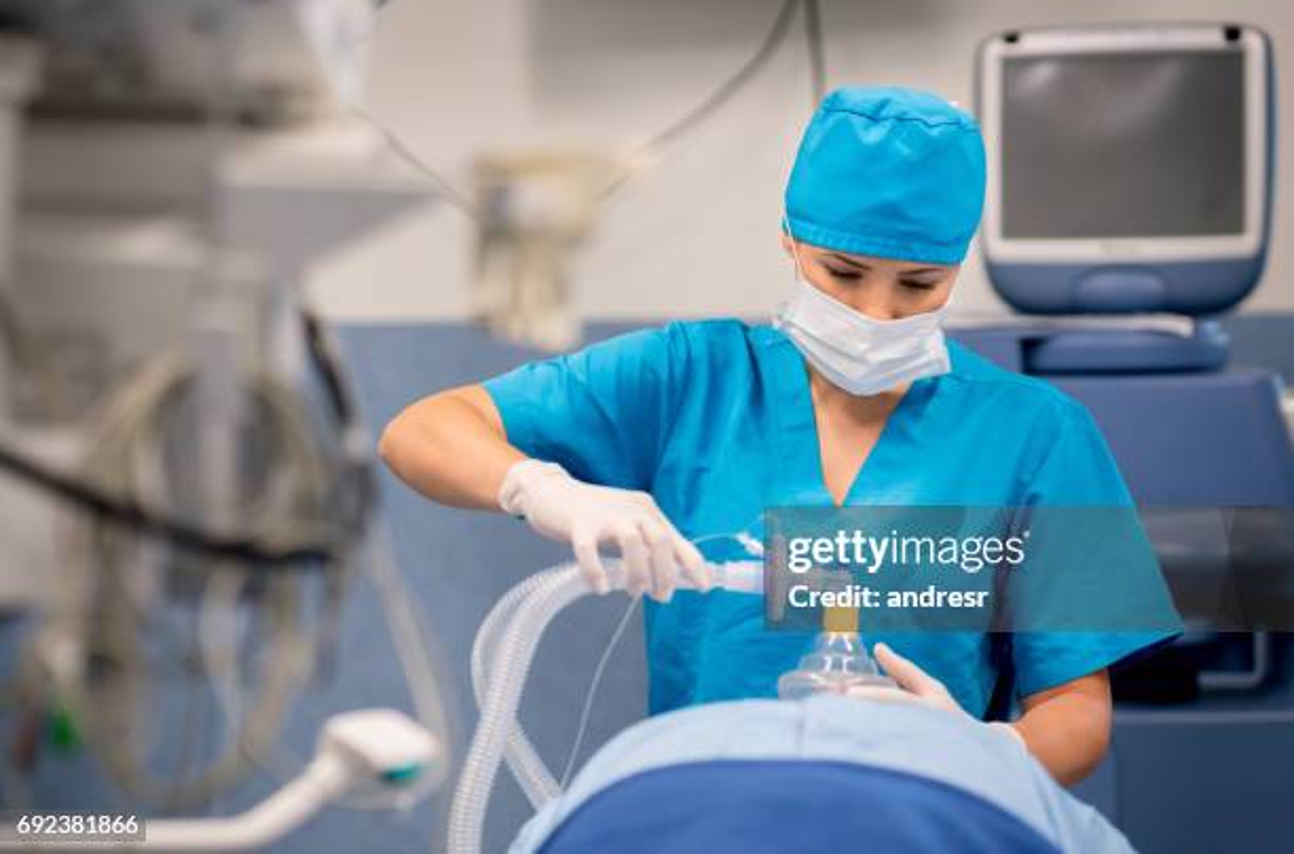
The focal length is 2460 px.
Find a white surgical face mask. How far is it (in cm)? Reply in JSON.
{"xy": [861, 341], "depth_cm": 256.8}
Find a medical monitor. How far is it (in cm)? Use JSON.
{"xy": [1125, 165], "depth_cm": 306.3}
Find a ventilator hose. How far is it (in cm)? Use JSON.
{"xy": [481, 685], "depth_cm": 251.5}
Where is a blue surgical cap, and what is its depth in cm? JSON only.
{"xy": [889, 176], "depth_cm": 255.2}
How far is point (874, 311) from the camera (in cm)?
257.7
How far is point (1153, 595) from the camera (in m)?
2.551
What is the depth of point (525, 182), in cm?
272.4
